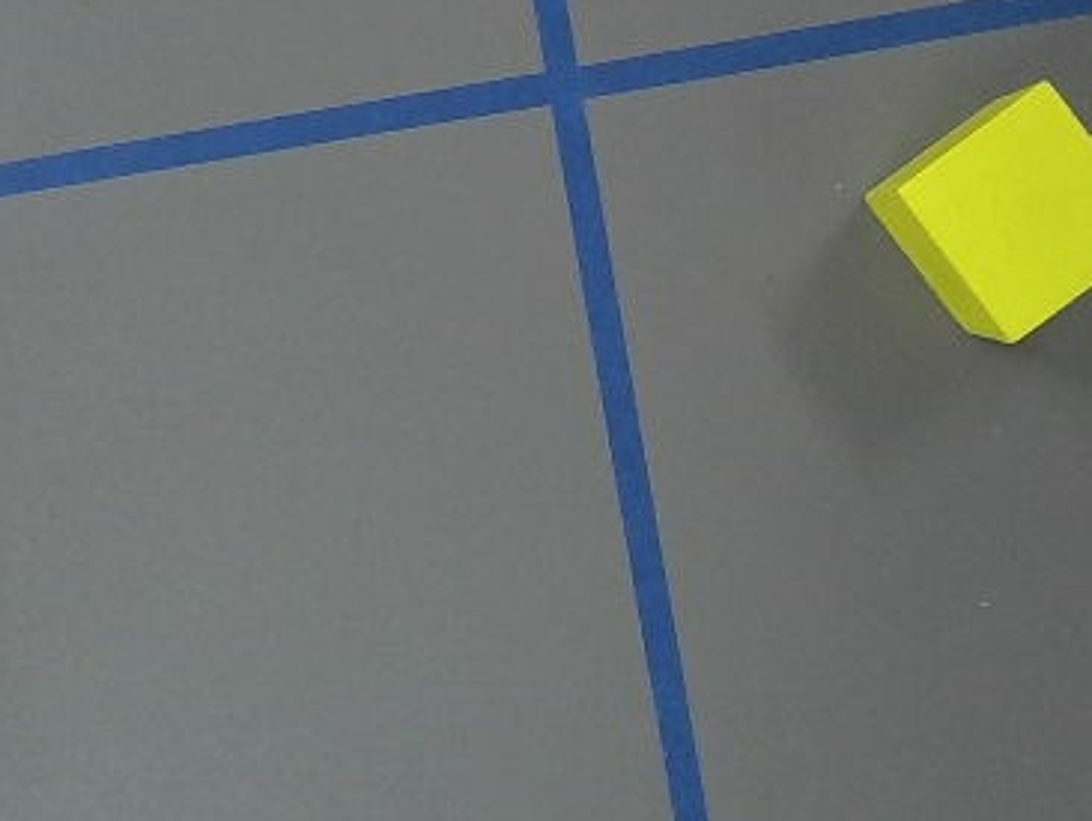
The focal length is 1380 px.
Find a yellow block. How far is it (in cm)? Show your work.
Position in the image: (1015, 213)
Opposite edges: (952, 132), (1076, 301)
Size in the image = sqrt((1076 - 952)**2 + (301 - 132)**2) = 210 px
Physical size ~ 5.6 cm
Depth = focal length * physical size / size in the image = 1380 * 5.6 / 210 = 36.8 cm
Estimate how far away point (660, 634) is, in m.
0.418
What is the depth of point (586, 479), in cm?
42.0
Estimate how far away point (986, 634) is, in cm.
41.5
